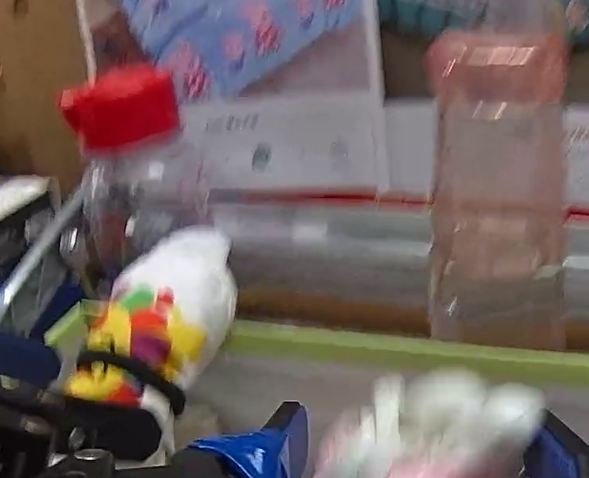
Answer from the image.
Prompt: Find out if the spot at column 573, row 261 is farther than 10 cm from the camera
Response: yes

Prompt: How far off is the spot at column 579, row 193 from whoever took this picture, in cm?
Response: About 30.2 cm.

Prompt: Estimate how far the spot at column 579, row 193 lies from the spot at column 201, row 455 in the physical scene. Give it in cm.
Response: About 27.8 cm apart.

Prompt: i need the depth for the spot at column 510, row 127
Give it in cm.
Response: Somewhere near 19.1 cm.

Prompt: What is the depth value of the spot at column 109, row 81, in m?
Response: The depth is 0.268 m.

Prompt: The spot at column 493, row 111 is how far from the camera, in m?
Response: The camera is 0.190 m from the spot at column 493, row 111.

